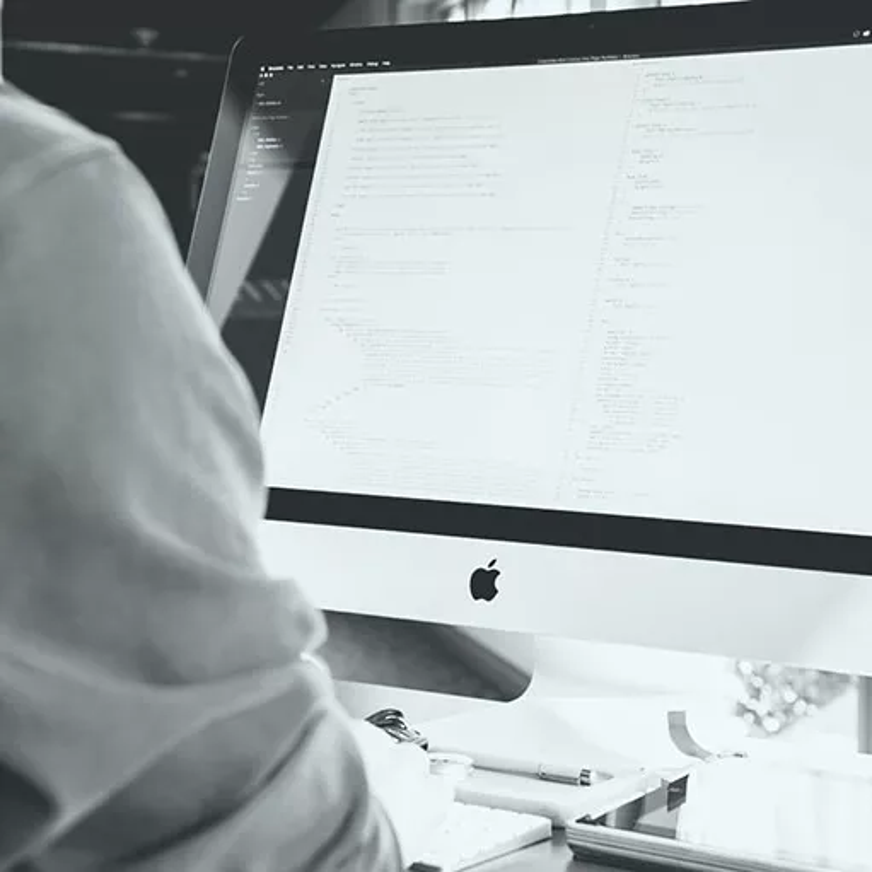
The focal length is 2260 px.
Question: the pen, width
Answer: about 0.01 m

